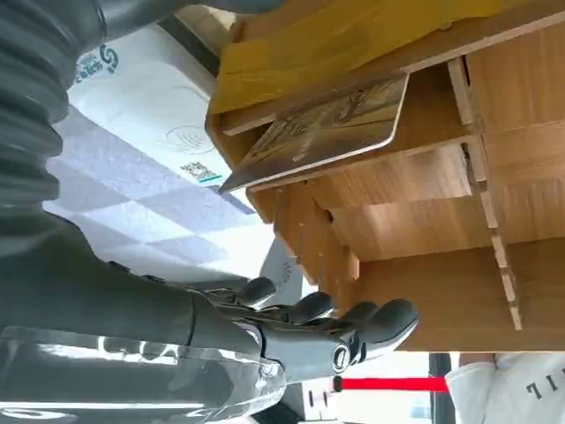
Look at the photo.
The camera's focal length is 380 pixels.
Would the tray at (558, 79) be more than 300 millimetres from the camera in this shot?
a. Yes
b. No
b. No

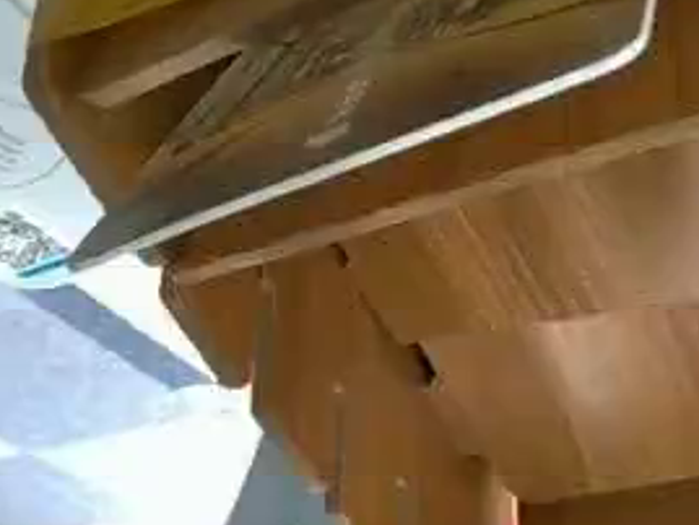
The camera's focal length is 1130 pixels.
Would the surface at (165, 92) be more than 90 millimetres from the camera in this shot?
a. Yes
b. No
a. Yes

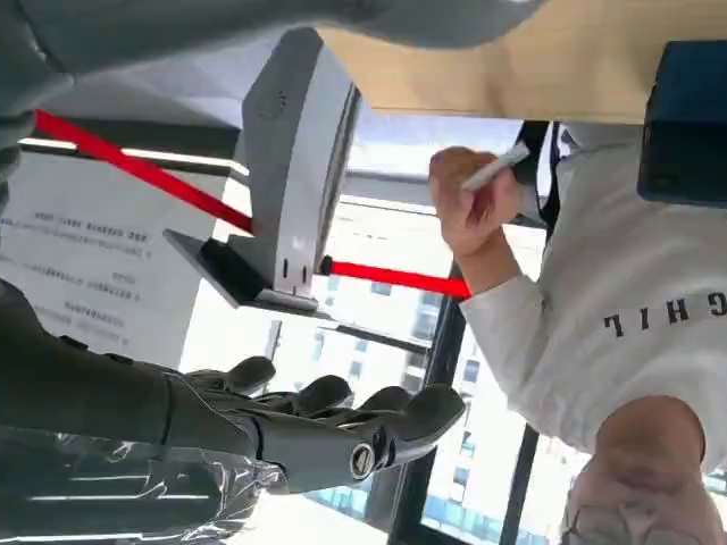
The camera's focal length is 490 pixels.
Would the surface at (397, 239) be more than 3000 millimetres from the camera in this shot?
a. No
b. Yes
b. Yes

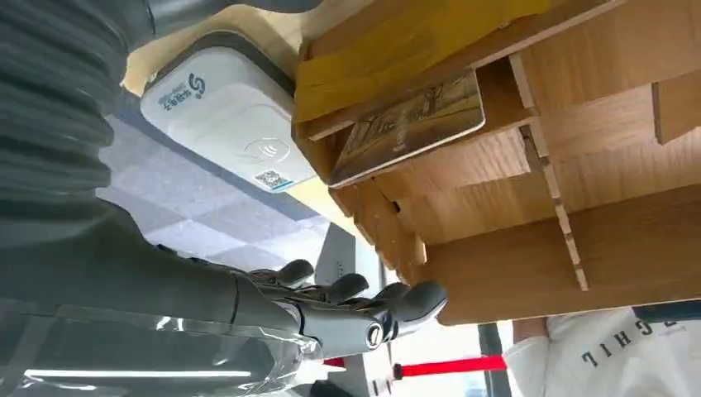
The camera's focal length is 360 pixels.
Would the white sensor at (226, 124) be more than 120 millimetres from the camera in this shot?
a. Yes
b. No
a. Yes

